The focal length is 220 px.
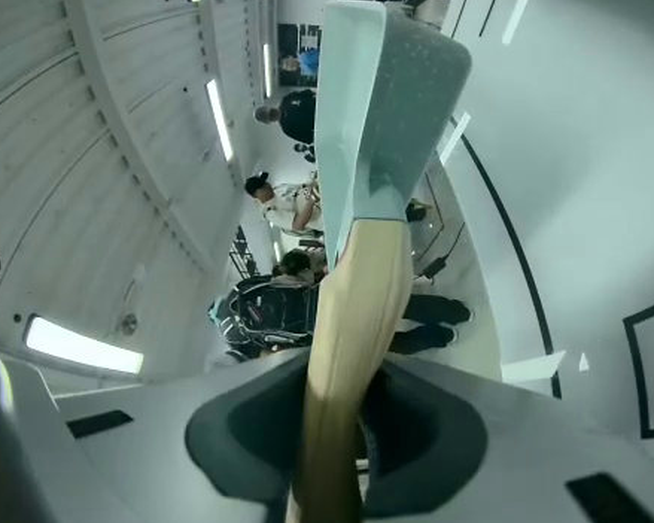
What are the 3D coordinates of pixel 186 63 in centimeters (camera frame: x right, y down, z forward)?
(-193.8, -258.1, 207.8)

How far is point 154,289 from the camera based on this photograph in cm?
246.2

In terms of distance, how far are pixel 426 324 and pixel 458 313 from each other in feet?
0.717

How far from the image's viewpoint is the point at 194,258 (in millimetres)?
3374

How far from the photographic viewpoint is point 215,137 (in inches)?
133.72

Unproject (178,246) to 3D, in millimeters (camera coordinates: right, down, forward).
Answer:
(-2138, -175, 2921)

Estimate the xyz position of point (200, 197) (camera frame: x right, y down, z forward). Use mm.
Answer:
(-2087, -1009, 3337)

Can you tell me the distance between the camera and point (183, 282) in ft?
10.324

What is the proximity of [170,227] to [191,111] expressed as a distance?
1.696 m

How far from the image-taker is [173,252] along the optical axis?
2.830 metres

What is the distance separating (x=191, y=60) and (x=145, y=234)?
96.20 inches

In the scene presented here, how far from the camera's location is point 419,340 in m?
1.419

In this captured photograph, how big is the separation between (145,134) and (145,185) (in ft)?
1.849

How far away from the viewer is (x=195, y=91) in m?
2.502

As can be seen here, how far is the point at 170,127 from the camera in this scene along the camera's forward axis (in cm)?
223.8

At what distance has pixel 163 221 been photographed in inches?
99.20
